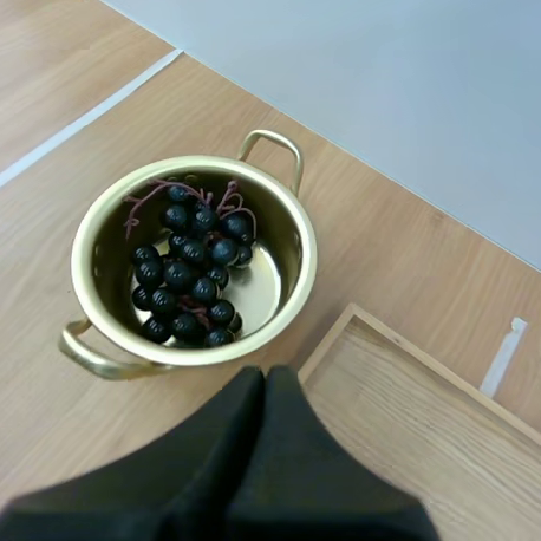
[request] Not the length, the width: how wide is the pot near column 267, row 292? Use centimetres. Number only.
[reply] 16.4
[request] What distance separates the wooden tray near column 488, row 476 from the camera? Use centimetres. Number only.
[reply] 33.2
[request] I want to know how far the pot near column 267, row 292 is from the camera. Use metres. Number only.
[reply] 0.357
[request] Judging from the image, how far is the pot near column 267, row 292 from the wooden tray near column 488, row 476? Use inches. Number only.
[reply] 8.4
